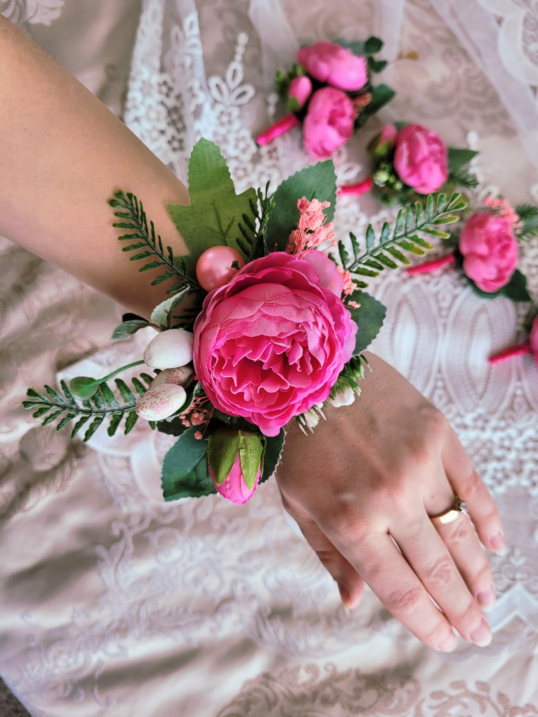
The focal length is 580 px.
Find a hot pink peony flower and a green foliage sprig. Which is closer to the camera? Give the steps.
Hot pink peony flower: at (272, 342), depth ≈ 21.8 cm
Green foliage sprig: at (90, 406), depth ≈ 26.2 cm
Compare the depths: 21.8 < 26.2
Answer: hot pink peony flower
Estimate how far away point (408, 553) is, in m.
0.354
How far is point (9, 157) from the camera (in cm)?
28.0
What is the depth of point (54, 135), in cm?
28.2
